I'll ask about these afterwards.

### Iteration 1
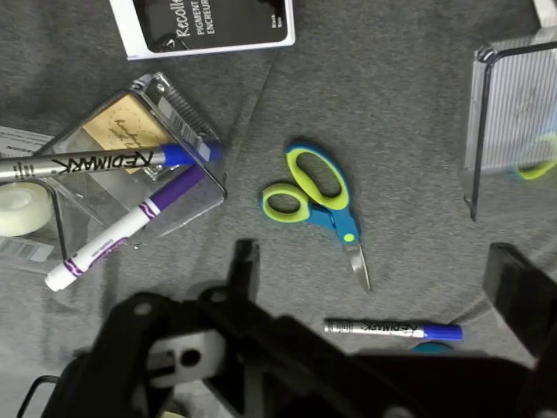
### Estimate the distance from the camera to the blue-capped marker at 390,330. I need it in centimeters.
51.3


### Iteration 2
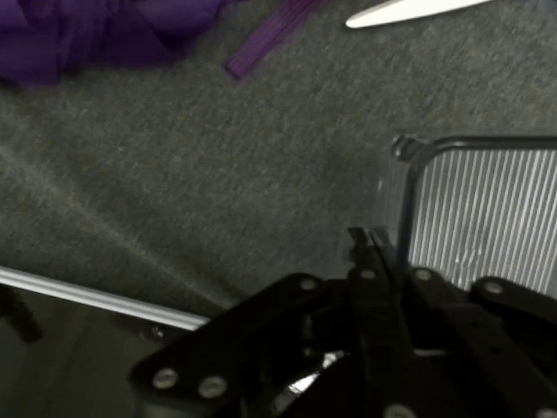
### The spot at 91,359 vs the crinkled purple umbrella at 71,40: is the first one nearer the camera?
no

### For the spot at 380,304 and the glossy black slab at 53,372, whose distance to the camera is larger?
glossy black slab at 53,372

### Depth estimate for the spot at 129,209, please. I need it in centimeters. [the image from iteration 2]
21.2


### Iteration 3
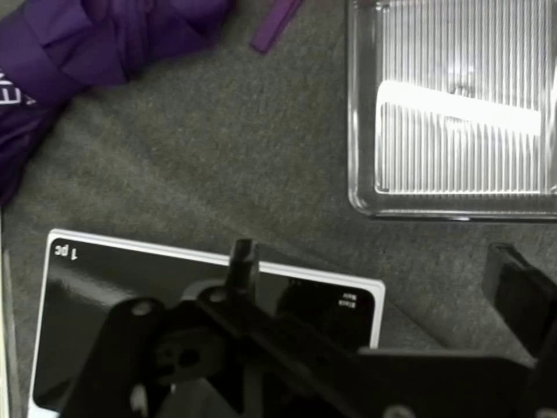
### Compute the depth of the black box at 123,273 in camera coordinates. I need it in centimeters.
24.2

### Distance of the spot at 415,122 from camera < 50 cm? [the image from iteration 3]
yes

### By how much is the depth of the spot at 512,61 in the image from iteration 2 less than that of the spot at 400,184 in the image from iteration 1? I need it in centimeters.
17.7

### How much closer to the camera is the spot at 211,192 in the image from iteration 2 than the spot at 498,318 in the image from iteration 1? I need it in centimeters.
28.8

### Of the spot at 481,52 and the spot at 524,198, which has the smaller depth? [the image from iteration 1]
spot at 481,52

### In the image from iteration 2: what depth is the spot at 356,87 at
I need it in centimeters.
21.0

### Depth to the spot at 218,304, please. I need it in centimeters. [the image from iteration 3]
11.2

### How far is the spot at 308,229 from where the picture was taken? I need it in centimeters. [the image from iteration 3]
23.6

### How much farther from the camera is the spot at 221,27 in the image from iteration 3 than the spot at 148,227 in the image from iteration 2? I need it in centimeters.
3.5

